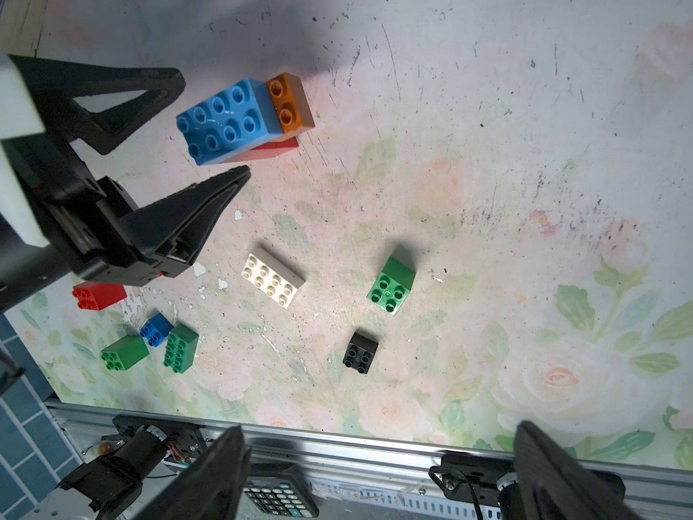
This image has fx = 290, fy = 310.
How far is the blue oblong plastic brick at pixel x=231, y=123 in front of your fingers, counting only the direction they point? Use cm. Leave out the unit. 14.8
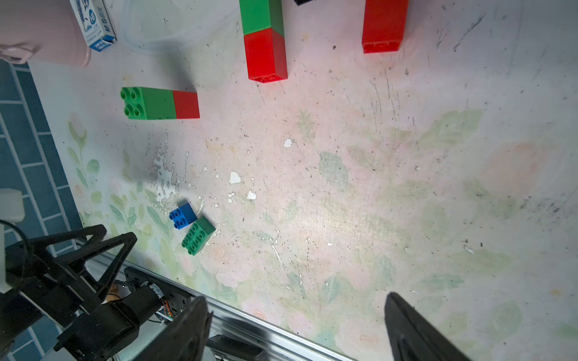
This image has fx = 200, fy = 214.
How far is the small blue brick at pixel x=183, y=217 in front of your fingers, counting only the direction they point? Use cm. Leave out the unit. 22.1
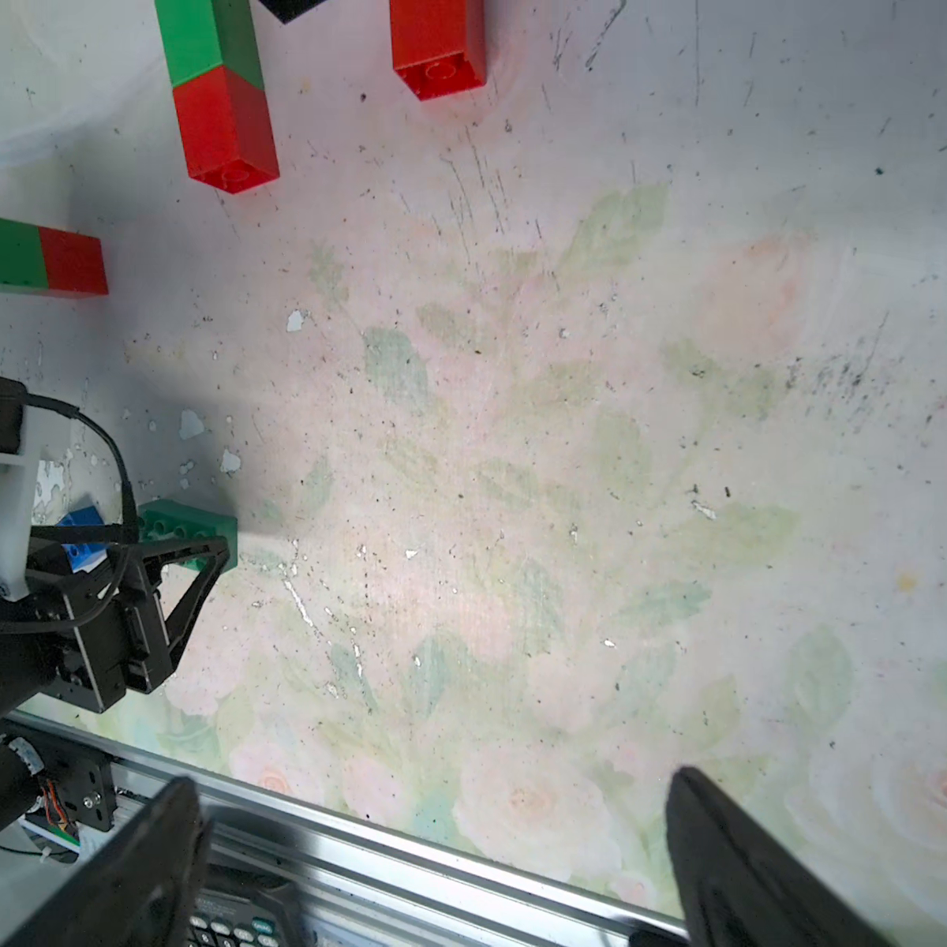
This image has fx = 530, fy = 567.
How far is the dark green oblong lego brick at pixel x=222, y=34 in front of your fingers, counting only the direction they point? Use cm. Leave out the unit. 24.9
